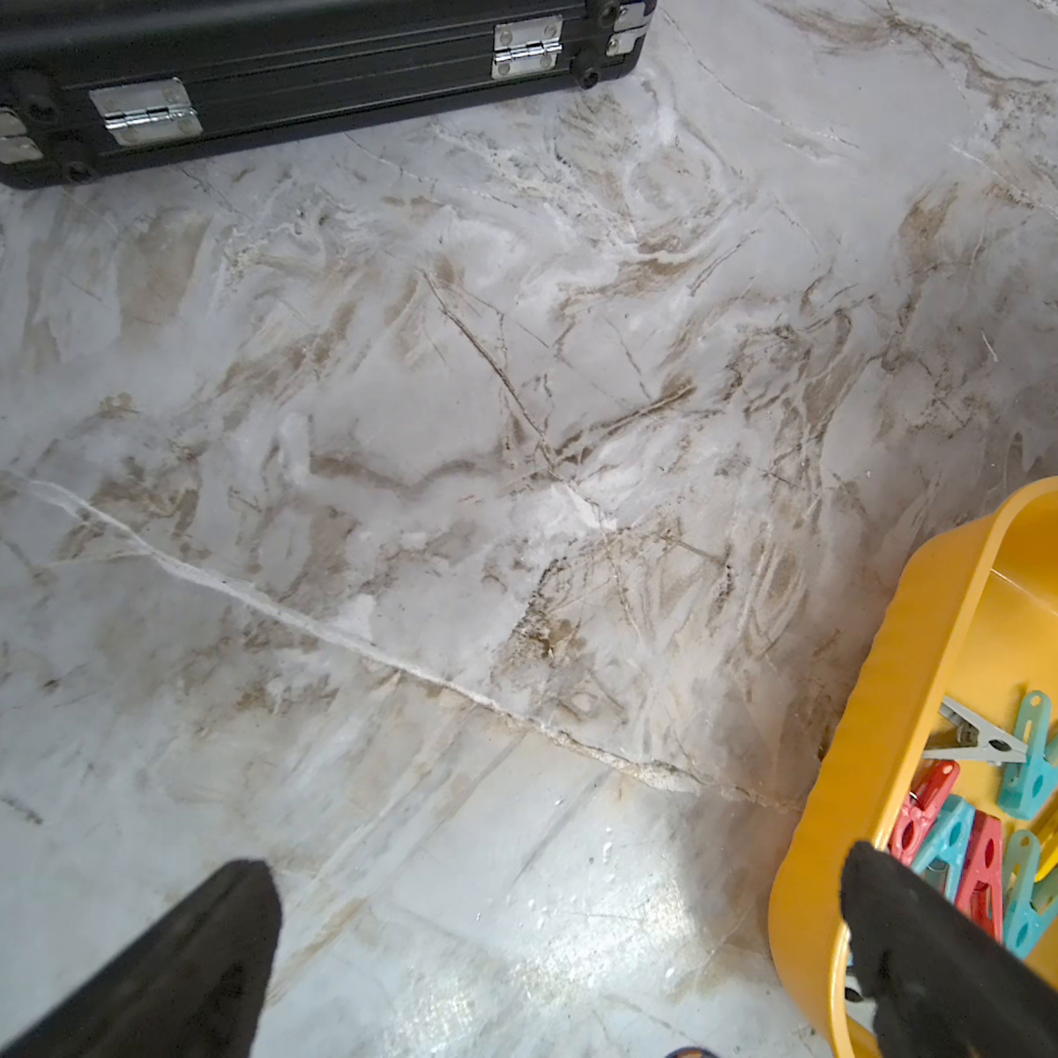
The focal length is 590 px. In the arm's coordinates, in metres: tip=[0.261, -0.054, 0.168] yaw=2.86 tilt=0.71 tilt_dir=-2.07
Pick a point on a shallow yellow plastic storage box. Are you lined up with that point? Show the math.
Shallow yellow plastic storage box: at (1038, 597)
Going straight down, the gripper lands at: (494, 762)
Offset right in the image ≈ 0.276 m
Offset up in the image ≈ 0.069 m
Image right, in the arm's axes = (cos(yaw), sin(yaw)) = (cos(2.86), sin(2.86)) = (-0.961, 0.278)
Image up, in the arm's axes = (-sin(yaw), cos(yaw)) = (-0.278, -0.961)
Move = offset right × image right + offset up × image up = 0.276 × (-0.961, 0.278) + 0.069 × (-0.278, -0.961) = (-0.284, 0.010) m
New position = tip + move = (0.261, -0.054) + (-0.284, 0.010) = (-0.023, -0.044) m
Length of the move = √((-0.284)² + 0.010²) = 0.284 m
Lined up (within 0.02 m)? 0.284 ≥ 0.02, so no
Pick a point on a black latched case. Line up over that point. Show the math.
Black latched case: at (79, 90)
Going straight down, the gripper lands at: (494, 762)
Offset right in the image ≈ -0.156 m
Offset up in the image ≈ 0.225 m
Image right, in the arm's axes = (cos(yaw), sin(yaw)) = (cos(2.86), sin(2.86)) = (-0.961, 0.278)
Image up, in the arm's axes = (-sin(yaw), cos(yaw)) = (-0.278, -0.961)
Move = offset right × image right + offset up × image up = -0.156 × (-0.961, 0.278) + 0.225 × (-0.278, -0.961) = (0.087, -0.260) m
New position = tip + move = (0.261, -0.054) + (0.087, -0.260) = (0.348, -0.314) m
Length of the move = √(0.087² + (-0.260)²) = 0.274 m
Already lined up (within 0.02 m)? 0.274 ≥ 0.02, so no
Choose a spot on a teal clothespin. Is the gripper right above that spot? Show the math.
Teal clothespin: at (1031, 780)
Going straight down, the gripper lands at: (494, 762)
Offset right in the image ≈ 0.251 m
Offset up in the image ≈ -0.013 m
Image right, in the arm's axes = (cos(yaw), sin(yaw)) = (cos(2.86), sin(2.86)) = (-0.961, 0.278)
Image up, in the arm's axes = (-sin(yaw), cos(yaw)) = (-0.278, -0.961)
Move = offset right × image right + offset up × image up = 0.251 × (-0.961, 0.278) + (-0.013) × (-0.278, -0.961) = (-0.238, 0.082) m
New position = tip + move = (0.261, -0.054) + (-0.238, 0.082) = (0.023, 0.028) m
Length of the move = √((-0.238)² + 0.082²) = 0.252 m
Lined up (within 0.02 m)? 0.252 ≥ 0.02, so no
